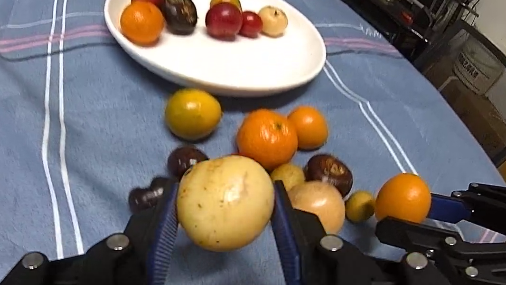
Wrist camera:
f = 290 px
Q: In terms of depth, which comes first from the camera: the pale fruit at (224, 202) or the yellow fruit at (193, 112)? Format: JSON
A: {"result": "pale fruit"}
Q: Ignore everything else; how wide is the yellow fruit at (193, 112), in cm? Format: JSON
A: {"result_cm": 3.9}
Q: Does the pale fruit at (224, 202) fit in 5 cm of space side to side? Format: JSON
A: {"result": true}
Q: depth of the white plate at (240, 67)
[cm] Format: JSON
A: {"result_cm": 30.1}
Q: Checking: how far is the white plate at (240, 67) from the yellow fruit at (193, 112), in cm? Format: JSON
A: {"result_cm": 11.3}
